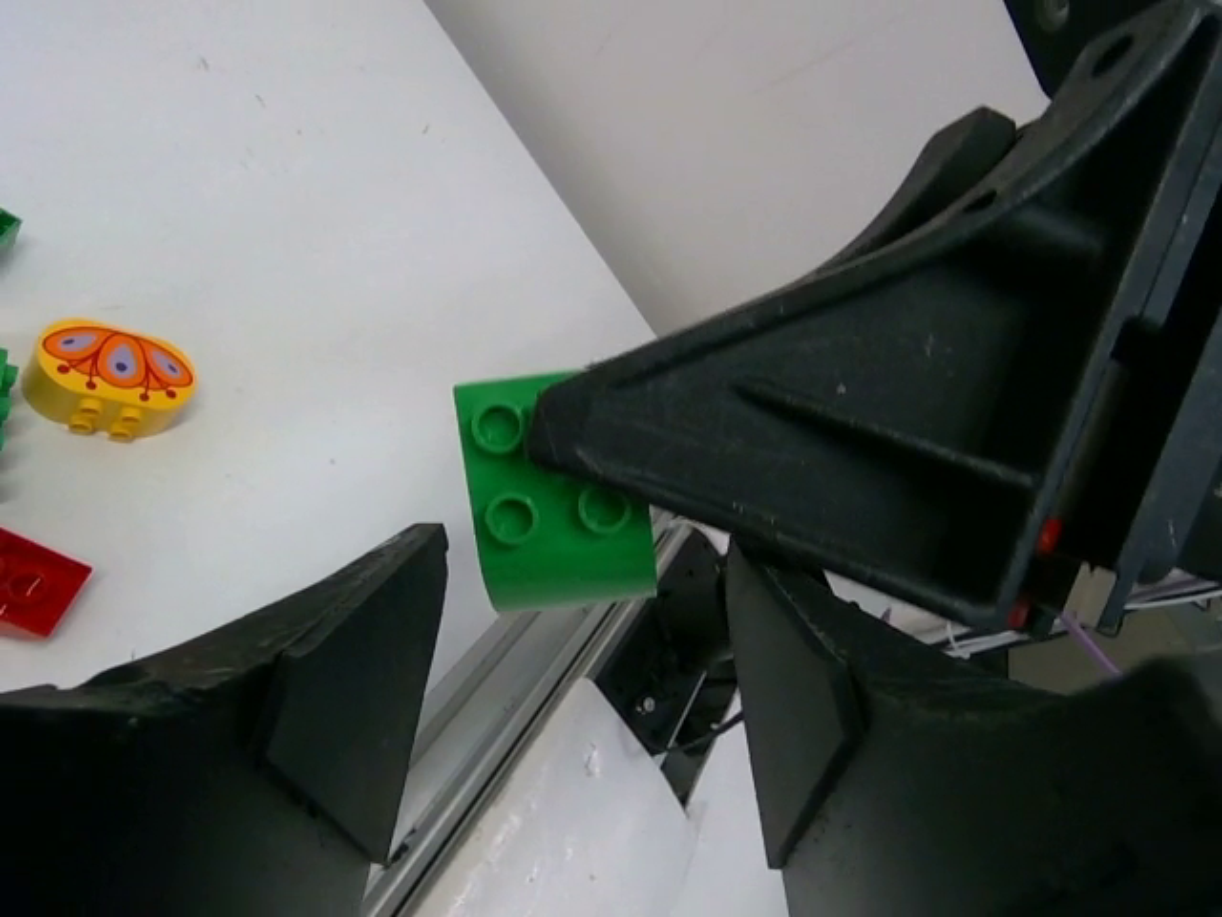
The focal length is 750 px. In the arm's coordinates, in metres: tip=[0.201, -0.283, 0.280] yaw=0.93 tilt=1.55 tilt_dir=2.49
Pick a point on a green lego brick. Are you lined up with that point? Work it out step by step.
Green lego brick: at (562, 539)
Going straight down, the gripper lands at: (580, 549)
Offset right in the picture: about -0.011 m
Offset up in the picture: about -0.006 m
Picture right, in the arm's axes = (cos(yaw), sin(yaw)) = (cos(0.93), sin(0.93)) = (0.598, 0.802)
Picture up, in the arm's axes = (-sin(yaw), cos(yaw)) = (-0.802, 0.598)
Move = offset right * picture right + offset up * picture up = -0.011 * (0.598, 0.802) + (-0.006) * (-0.802, 0.598) = (-0.002, -0.012) m
Goal = tip + move = (0.201, -0.283) + (-0.002, -0.012) = (0.199, -0.295) m
Length of the move = sqrt((-0.002)^2 + (-0.012)^2) = 0.012 m
Lined up (within 0.02 m)? 0.012 < 0.02, so yes
